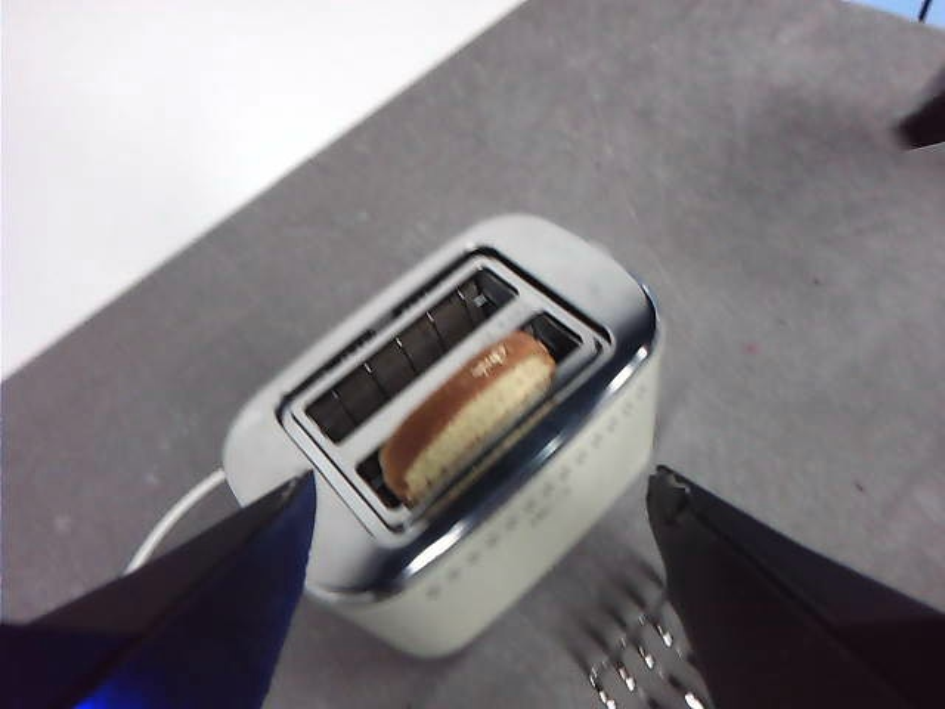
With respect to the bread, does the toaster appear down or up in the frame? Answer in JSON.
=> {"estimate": "down"}
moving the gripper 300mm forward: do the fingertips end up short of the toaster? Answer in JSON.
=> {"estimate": false}
